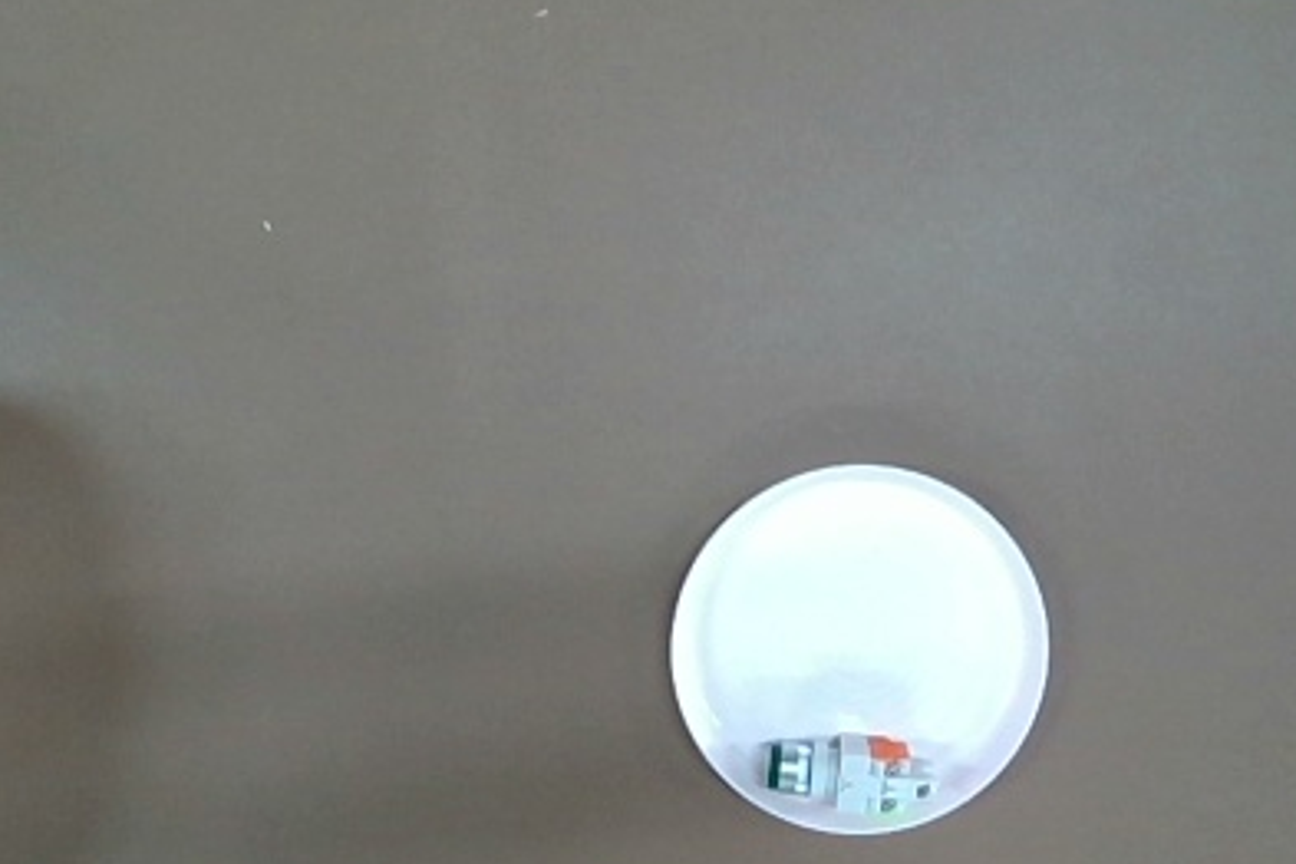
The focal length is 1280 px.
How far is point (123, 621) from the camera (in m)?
0.65
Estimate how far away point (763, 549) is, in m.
0.64
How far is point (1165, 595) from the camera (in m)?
0.64
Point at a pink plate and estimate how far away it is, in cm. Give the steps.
Location: (816, 575)
Endpoints: (671, 651), (1047, 651)
Size in the image = 1047 - 671 = 376 px
Actual size: about 18.6 cm
Distance = focal length * actual size / size in the image = 1280 * 18.6 / 376 = 63.3 cm
